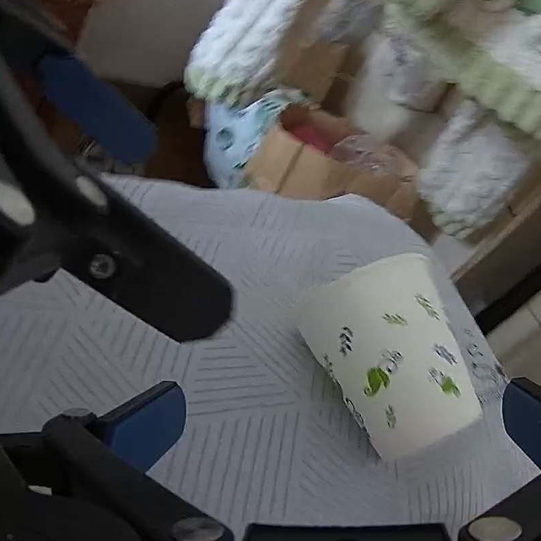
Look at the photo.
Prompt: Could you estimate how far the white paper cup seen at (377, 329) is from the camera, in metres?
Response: 0.207 m

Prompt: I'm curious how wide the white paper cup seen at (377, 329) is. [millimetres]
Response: 55 mm

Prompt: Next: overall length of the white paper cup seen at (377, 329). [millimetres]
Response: 80 mm

